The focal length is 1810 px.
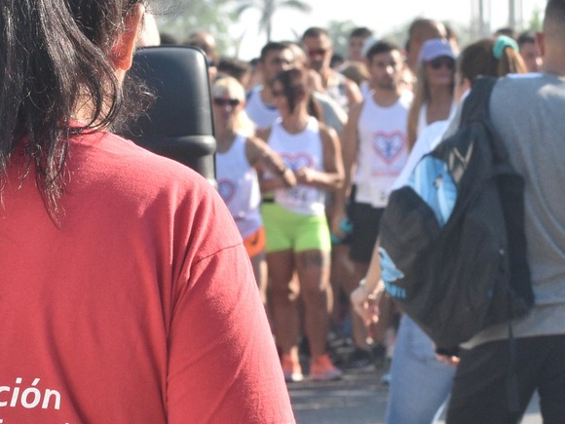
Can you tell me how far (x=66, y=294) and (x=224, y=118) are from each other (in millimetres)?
9187

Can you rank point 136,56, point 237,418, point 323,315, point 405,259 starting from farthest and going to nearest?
point 323,315 > point 405,259 > point 136,56 > point 237,418

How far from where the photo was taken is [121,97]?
7.27ft

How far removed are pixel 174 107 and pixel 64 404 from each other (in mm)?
1569

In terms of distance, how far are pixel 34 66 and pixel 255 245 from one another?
8266 mm

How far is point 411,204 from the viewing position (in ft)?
17.0

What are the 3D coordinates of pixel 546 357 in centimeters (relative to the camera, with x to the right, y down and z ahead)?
(76, 42, 512)

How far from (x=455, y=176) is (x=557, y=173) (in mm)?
300

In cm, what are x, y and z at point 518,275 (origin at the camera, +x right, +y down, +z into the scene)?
(67, 18, 511)

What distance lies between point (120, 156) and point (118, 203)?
0.26 feet

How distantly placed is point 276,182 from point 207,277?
959 centimetres

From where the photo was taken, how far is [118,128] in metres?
2.30

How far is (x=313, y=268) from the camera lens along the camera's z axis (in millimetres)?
11721

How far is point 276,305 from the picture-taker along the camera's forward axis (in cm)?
1174

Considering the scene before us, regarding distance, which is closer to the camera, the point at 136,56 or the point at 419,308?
the point at 136,56

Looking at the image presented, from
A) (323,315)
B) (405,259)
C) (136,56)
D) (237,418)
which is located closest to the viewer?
(237,418)

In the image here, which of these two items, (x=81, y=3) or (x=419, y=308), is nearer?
(x=81, y=3)

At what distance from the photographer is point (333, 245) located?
13.1 meters

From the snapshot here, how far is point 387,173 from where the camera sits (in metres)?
12.0

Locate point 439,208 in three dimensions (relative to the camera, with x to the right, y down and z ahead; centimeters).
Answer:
(45, -1, 514)

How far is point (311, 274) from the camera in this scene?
11.7m

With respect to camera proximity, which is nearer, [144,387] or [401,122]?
[144,387]

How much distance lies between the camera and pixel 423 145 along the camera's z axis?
573 centimetres
